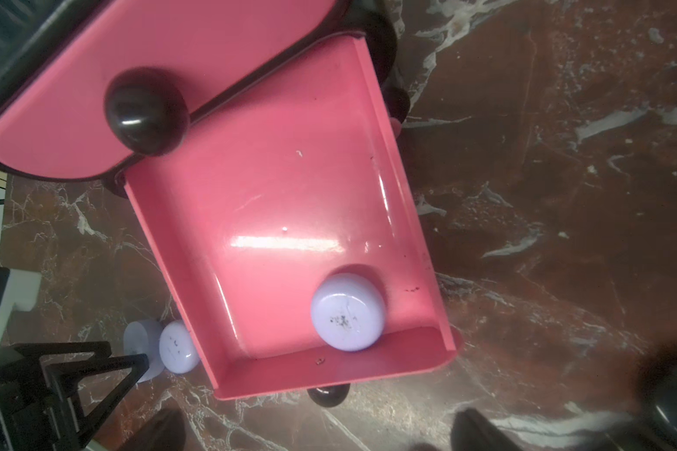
The camera sees the black knob seen at (x=147, y=114) at a depth of 112mm.
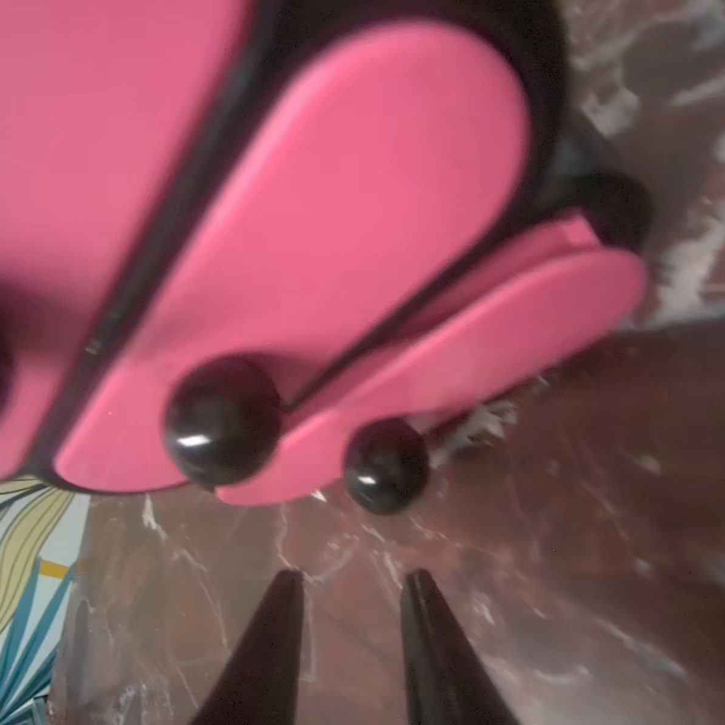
The camera sees the black knob seen at (x=223, y=411) at a depth of 92mm.
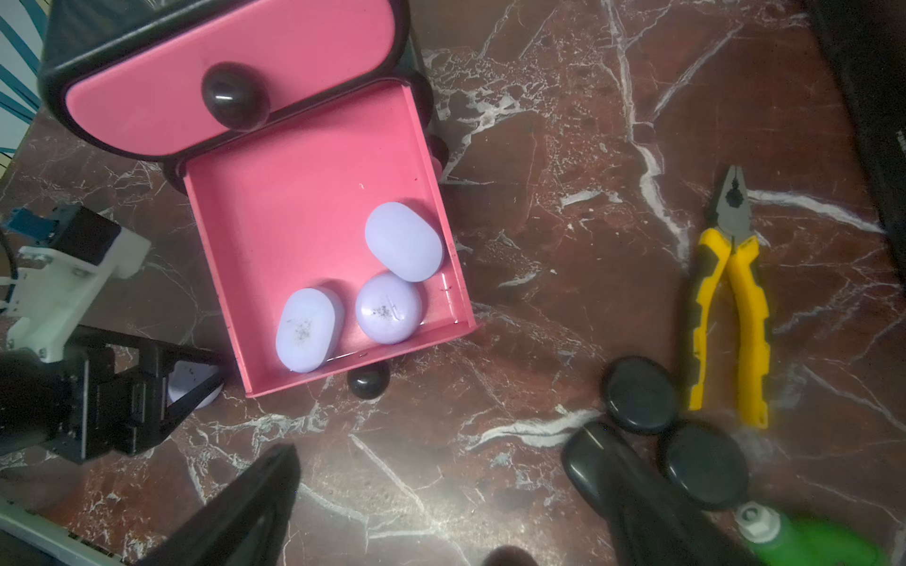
The camera sees the black knob seen at (x=234, y=93) at a depth of 161mm.
